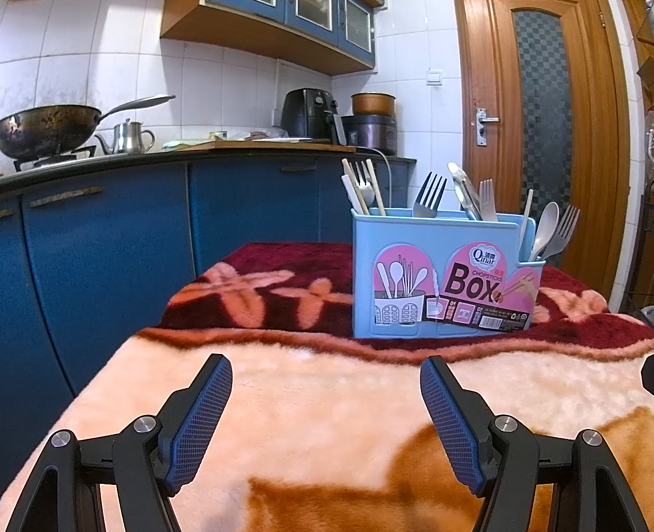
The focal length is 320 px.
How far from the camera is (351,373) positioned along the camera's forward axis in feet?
0.717

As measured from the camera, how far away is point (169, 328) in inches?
10.98

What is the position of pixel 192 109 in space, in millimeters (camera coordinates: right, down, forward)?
(-532, -620, 1079)

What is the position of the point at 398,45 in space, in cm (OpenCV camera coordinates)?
(38.6, -119.8, 140.6)

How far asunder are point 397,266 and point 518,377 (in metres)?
0.133

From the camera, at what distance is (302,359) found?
0.774ft

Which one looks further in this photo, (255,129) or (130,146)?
(255,129)

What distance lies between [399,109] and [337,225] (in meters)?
0.858

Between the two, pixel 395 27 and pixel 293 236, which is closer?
pixel 293 236

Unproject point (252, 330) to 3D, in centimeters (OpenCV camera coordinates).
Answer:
(-6.7, 5.7, 27.5)

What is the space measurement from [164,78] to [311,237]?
2.760 ft

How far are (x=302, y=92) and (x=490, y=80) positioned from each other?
2.800 ft

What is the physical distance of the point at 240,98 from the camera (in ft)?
4.077

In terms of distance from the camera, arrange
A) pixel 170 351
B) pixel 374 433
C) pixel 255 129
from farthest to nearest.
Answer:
1. pixel 255 129
2. pixel 170 351
3. pixel 374 433

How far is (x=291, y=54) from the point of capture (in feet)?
4.213

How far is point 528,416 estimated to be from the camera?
16.1cm

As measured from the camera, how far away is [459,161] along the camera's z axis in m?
1.430

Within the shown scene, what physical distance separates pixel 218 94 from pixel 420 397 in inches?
53.44

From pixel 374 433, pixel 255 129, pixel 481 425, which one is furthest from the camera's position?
pixel 255 129

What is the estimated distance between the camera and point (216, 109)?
1168 mm

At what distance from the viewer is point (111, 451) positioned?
6.0cm

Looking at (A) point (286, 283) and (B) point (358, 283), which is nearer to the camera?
(B) point (358, 283)

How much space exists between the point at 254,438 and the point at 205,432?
8.8cm
